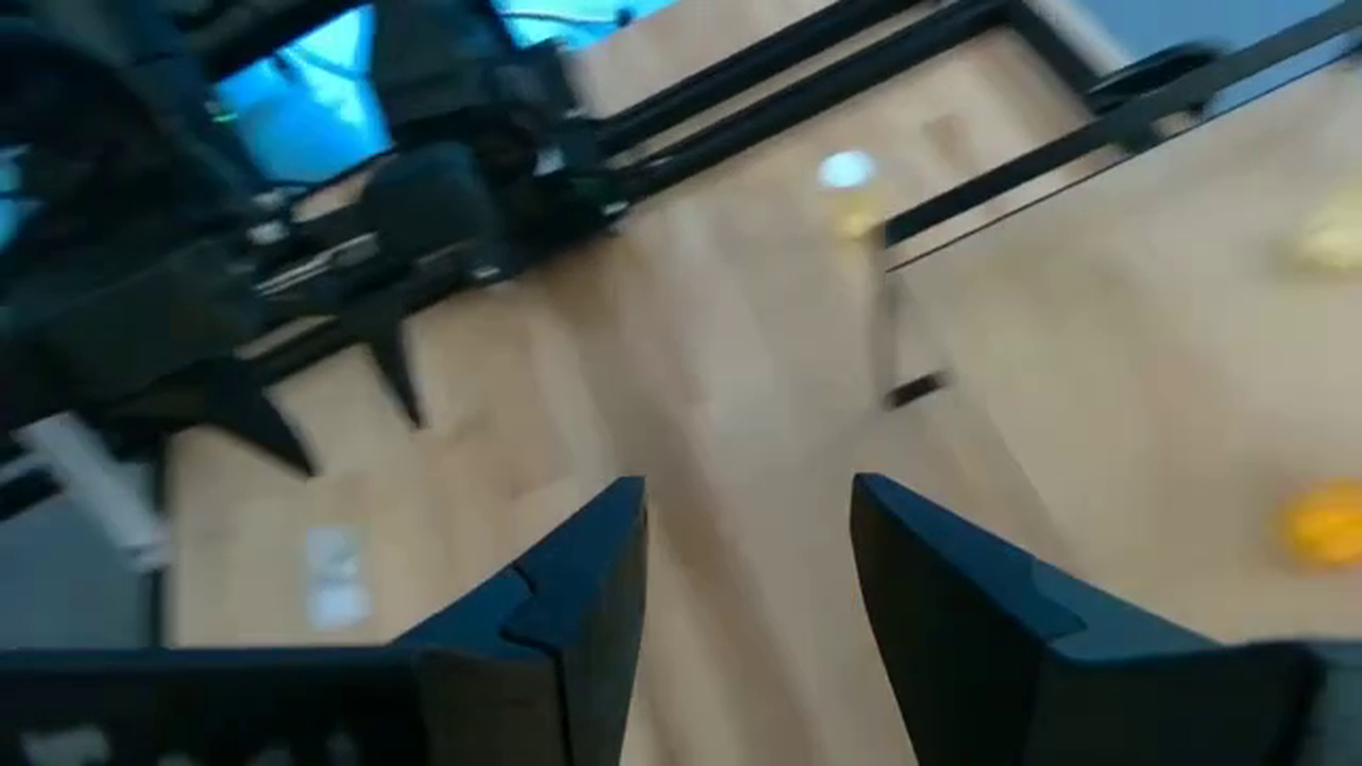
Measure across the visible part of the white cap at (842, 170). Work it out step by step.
Physical size ≈ 3.2 cm
Edges: (820, 170), (873, 170)
Apparent size = 873 - 820 = 53 px
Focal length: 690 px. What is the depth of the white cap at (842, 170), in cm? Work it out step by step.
Depth = focal length × physical size / apparent size = 690 × 3.2 / 53 = 41.7 cm
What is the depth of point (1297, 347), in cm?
23.5
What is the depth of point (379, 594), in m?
0.453
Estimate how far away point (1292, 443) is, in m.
0.225
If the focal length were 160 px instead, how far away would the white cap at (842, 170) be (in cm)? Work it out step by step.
Depth = focal length × physical size / apparent size = 160 × 3.2 / 53 = 9.7 cm
